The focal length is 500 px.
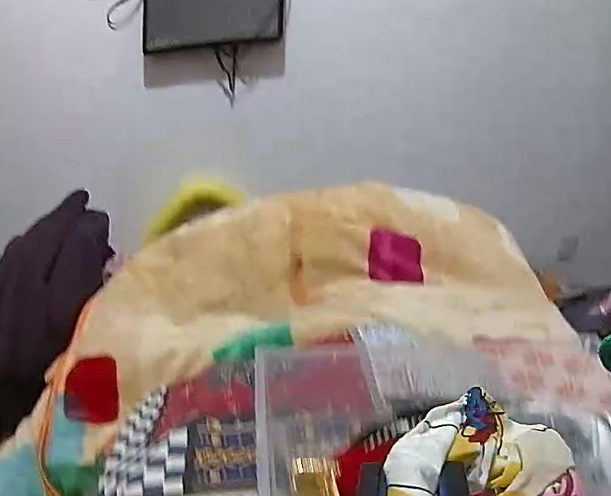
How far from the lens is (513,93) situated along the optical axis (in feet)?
4.980

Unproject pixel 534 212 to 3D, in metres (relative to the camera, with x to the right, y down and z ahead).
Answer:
(0.809, -0.151, 1.665)

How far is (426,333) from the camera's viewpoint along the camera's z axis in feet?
1.923

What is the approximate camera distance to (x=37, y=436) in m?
0.521

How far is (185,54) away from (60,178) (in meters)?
0.535

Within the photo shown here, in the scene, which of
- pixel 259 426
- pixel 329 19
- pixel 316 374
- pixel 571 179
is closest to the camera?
pixel 259 426

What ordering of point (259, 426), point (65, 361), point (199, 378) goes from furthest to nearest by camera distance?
point (65, 361) → point (199, 378) → point (259, 426)

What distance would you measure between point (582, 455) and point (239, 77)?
1408mm

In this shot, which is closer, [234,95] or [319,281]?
[319,281]

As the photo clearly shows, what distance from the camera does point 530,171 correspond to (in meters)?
1.611

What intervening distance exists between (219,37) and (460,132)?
0.808 metres

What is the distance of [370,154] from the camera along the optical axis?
1.555 m

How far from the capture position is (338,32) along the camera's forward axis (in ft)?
4.663

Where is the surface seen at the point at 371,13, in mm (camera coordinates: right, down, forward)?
(161, -724, 1406)

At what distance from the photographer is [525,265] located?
804 mm

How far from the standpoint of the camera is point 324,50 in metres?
1.438

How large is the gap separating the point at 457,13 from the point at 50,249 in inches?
51.53

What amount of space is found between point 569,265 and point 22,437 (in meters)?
1.855

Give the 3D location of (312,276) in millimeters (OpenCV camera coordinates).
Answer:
(9, 39, 711)

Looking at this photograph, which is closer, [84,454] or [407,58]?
[84,454]

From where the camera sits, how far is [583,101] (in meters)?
1.534

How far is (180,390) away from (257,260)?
0.901ft

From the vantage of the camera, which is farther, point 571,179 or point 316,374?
point 571,179
